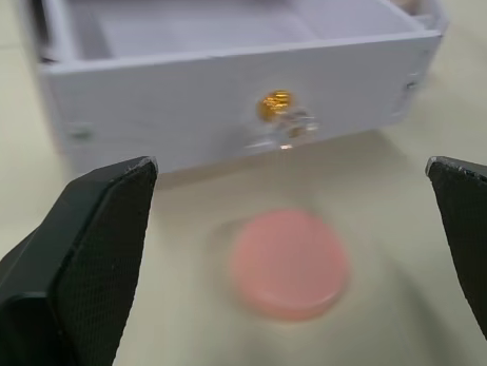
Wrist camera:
<question>open gripper how much for the round pale-pink makeup sponge at (289, 265)? Answer in a sentence.</question>
<answer>A gripper closing on the round pale-pink makeup sponge at (289, 265) needs an opening of about 6.0 cm.</answer>
